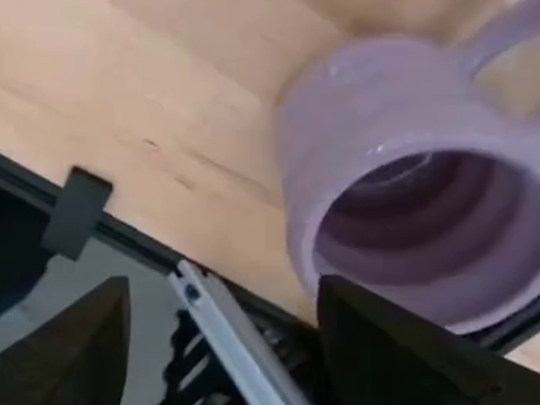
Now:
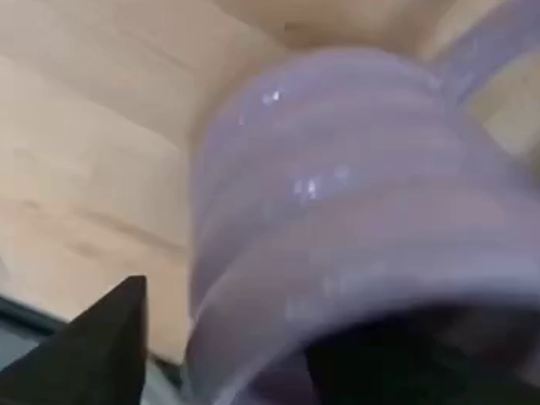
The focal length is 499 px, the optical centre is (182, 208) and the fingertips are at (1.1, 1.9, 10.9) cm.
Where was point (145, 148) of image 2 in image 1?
[243, 106]
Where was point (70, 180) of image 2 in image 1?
[184, 127]
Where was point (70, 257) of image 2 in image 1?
[172, 187]
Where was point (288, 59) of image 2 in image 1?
[351, 44]
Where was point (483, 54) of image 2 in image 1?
[489, 43]
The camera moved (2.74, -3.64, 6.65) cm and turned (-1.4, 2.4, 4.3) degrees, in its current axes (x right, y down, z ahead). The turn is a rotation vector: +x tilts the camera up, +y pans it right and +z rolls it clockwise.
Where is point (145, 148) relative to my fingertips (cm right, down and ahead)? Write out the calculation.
Match in image 1: (243, 106)
Lens distortion: small
With the camera's turn undone = (243, 106) rotated by (1.4, -2.4, -4.3) degrees = (214, 90)
Shift in x = 214 - 145 = 69 px
Pixels from centre = 214 - 182 = 32 px
Depth = (focal length * move right - pixels from centre * move ahead) / shift = (499 * 2.74 - 32 * 6.65) / 69 = (1367.26 - 212.8) / 69 = 1154.46 / 69 = 16.7 cm
Right of the camera = (x - centre x) * depth / focal length = (145 - 182) * 16.7 / 499 = -1.2 cm
Down from the camera = (y - centre y) * depth / focal length = (148 - 208) * 16.7 / 499 = -2.0 cm
From the fingertips = (right, down, depth) - fingertips = (-1.2, -2.0, 16.7) - (1.1, 1.9, 10.9) = (-2.3, -3.9, 5.8) cm
Would closing now pinch that exact spot? no
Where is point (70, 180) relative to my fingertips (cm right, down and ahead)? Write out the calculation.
Match in image 1: (184, 127)
Lens distortion: small
With the camera's turn undone = (184, 127) rotated by (1.4, -2.4, -4.3) degrees = (156, 115)
Shift in x = 156 - 70 = 86 px
Pixels from centre = 156 - 182 = -26 px
Depth = (focal length * move right - pixels from centre * move ahead) / shift = (499 * 2.74 - (-26) * 6.65) / 86 = (1367.26 - (-172.9)) / 86 = 1540.16 / 86 = 17.9 cm
Right of the camera = (x - centre x) * depth / focal length = (70 - 182) * 17.9 / 499 = -4.0 cm
Down from the camera = (y - centre y) * depth / focal length = (180 - 208) * 17.9 / 499 = -1.0 cm
From the fingertips = (right, down, depth) - fingertips = (-4.0, -1.0, 17.9) - (1.1, 1.9, 10.9) = (-5.1, -2.9, 7.0) cm
Would closing now pinch that exact spot? no
